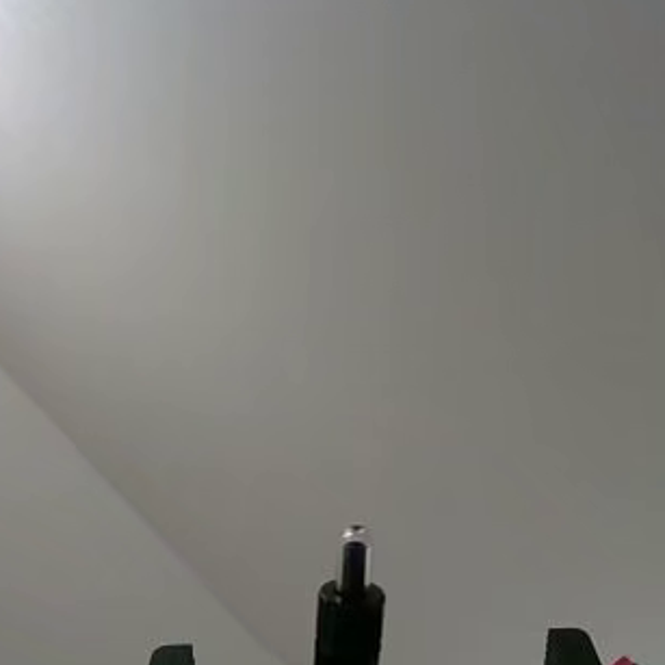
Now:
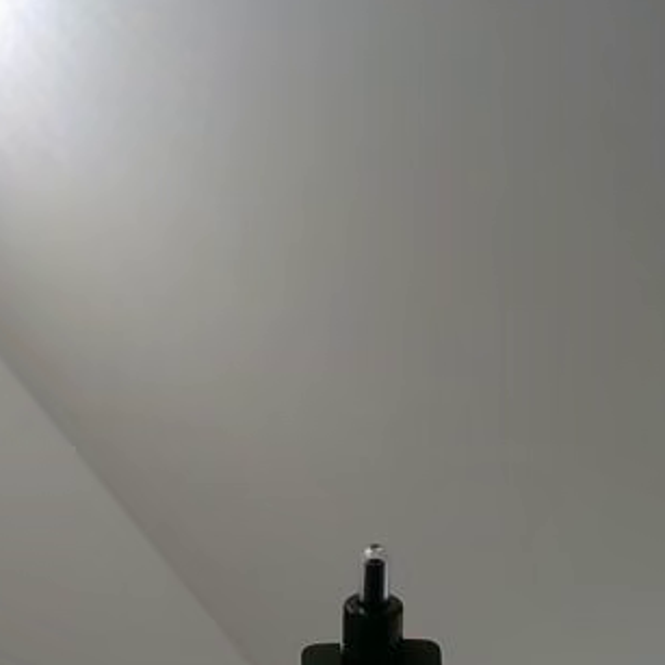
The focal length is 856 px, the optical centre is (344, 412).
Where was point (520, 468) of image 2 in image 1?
[497, 413]
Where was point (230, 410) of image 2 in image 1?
[198, 373]
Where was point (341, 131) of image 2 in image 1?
[284, 66]
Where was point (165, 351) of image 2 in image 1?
[127, 317]
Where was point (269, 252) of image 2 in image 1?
[222, 204]
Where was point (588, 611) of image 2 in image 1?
[575, 556]
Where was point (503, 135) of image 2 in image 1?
[453, 57]
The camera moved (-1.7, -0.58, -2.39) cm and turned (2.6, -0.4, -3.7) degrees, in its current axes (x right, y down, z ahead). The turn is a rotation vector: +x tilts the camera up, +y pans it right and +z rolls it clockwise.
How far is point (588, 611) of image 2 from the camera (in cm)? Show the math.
In image 1: (575, 556)
Lens distortion: small
Corrected for the turn = (575, 556) rotated by (-2.6, 0.4, 3.7) degrees = (572, 612)
Shift in x = 572 - 588 = -16 px
Pixels from centre = 572 - 344 = 228 px
Depth = (focal length * move right - pixels from centre * move ahead) / shift = (856 * (-1.7) - 228 * (-2.39)) / (-16) = (-1455.2 - (-544.92)) / (-16) = -910.28 / (-16) = 56.9 cm
